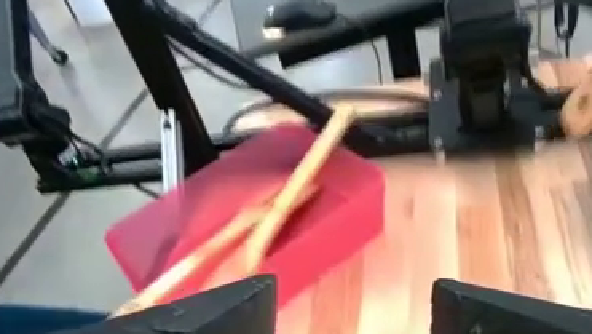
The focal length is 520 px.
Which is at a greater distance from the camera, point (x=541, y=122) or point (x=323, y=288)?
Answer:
Point (x=541, y=122).
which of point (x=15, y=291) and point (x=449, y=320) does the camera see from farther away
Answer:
Point (x=15, y=291).
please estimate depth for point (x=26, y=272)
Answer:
209.8 centimetres.
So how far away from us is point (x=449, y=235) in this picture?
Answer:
50.3 centimetres.
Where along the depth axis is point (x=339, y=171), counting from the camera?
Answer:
56.6 centimetres.
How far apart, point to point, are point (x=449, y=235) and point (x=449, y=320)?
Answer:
43.3 centimetres.
